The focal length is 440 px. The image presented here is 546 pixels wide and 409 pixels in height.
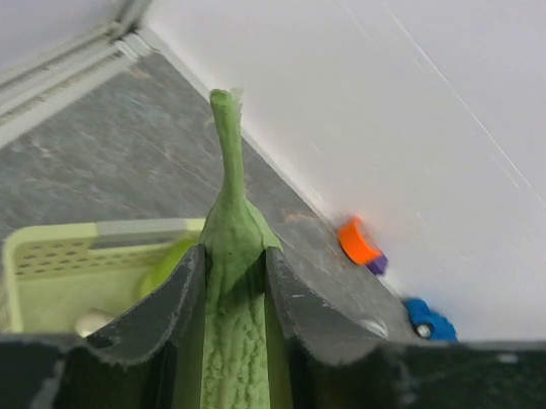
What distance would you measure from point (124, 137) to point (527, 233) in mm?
510

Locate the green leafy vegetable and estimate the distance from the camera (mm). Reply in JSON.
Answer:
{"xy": [230, 203], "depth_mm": 133}

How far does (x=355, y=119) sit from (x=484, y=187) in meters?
0.180

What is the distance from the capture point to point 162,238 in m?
0.389

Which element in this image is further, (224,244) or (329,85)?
(329,85)

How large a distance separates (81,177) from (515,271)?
22.29 inches

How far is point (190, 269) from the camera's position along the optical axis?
0.118 m

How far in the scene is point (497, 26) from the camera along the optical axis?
0.455 meters

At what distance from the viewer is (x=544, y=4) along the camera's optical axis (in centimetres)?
43.2

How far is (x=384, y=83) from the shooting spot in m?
0.526

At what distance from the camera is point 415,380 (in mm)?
34

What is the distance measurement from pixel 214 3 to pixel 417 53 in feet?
0.816

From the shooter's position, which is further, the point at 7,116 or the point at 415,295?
the point at 415,295

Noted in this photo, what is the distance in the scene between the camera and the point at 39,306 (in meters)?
0.336

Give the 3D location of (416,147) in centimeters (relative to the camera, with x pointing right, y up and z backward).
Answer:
(17.8, 7.1, -56.0)

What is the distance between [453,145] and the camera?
1.780ft

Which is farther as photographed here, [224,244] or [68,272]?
[68,272]

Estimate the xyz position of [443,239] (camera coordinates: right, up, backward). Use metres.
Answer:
(0.236, -0.049, -0.626)
